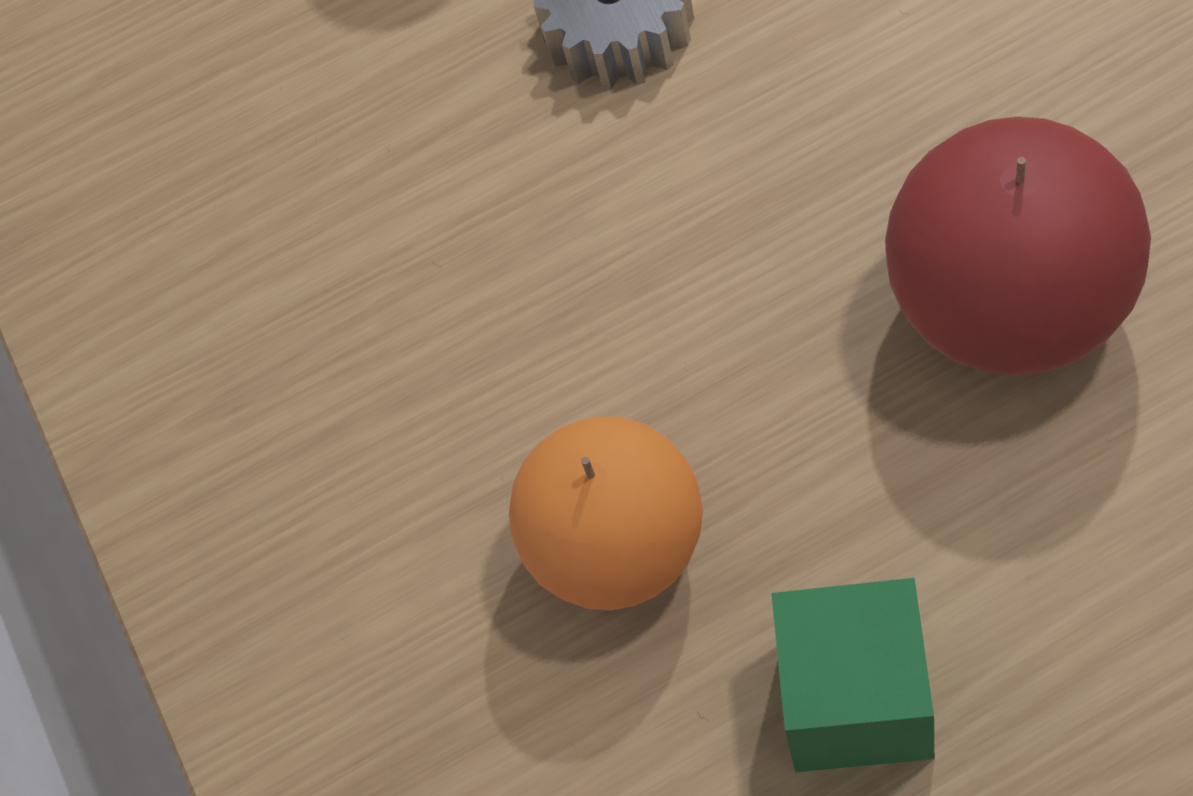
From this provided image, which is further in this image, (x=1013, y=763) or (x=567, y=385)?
(x=567, y=385)

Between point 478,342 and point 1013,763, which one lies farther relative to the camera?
point 478,342

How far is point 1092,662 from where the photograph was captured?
1.826ft

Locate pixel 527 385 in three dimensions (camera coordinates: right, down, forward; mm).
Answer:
(-24, -4, 633)

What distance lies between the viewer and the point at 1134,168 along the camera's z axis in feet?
2.077

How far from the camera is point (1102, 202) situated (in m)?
0.550

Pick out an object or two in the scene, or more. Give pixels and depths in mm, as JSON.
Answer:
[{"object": "cube", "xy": [854, 675], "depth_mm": 524}]

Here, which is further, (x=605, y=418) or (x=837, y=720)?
(x=605, y=418)

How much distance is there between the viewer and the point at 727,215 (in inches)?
25.64

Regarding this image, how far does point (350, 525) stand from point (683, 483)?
0.125 m

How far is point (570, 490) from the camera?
0.551 meters

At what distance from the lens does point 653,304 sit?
640 mm

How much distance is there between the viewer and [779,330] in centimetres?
62.7

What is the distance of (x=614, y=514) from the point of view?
547mm

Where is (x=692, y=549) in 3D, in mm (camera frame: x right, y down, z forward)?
(30, 46, 567)

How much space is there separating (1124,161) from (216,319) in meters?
0.323

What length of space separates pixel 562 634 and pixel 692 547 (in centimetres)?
5.5

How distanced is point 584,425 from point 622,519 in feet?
0.116
